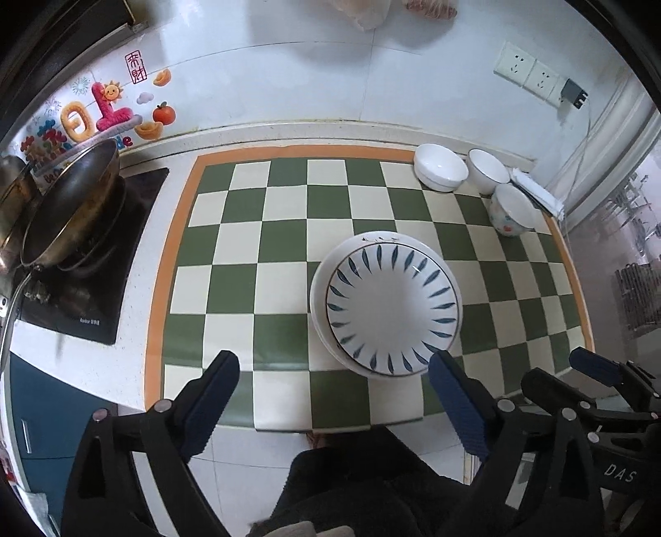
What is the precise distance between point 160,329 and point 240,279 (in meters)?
0.150

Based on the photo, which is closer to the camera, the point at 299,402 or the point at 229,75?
the point at 299,402

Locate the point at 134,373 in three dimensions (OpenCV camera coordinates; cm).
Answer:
(-30.7, 14.4, 27.9)

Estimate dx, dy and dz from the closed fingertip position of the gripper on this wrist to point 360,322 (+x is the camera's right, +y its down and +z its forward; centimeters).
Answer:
(3.4, 2.0, 18.9)

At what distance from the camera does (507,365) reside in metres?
0.322

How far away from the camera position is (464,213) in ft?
1.435

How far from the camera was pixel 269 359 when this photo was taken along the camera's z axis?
0.311 m

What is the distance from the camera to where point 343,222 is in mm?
406

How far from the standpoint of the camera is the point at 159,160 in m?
0.459

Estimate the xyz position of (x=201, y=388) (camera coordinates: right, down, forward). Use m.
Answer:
(-0.050, 0.041, 0.079)

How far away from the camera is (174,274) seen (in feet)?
1.147

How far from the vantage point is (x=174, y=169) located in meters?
0.445

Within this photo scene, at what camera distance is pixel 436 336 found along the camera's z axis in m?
0.308

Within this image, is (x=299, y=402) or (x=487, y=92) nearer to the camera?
(x=299, y=402)

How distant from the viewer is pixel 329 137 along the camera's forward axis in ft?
1.622

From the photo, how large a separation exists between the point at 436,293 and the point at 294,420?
254 mm

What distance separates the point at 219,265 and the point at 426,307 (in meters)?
0.311

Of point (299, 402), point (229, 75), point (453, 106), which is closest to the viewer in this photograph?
point (299, 402)

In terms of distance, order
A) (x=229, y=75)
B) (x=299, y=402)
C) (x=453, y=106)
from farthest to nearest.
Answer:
(x=453, y=106), (x=229, y=75), (x=299, y=402)

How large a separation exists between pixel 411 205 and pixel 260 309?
31.3 cm

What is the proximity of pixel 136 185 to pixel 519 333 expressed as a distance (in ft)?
2.751

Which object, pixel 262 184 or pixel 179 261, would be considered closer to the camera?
pixel 179 261

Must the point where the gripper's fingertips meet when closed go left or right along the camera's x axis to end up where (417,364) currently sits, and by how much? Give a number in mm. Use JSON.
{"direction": "right", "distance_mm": 103}

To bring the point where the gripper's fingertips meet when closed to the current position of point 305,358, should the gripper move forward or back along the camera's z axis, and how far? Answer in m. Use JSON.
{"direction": "forward", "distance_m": 0.185}

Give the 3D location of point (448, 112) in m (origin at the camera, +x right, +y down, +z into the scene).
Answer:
(0.256, -0.373, 0.430)

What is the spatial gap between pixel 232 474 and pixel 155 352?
91.5cm

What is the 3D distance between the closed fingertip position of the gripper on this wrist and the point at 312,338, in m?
0.203
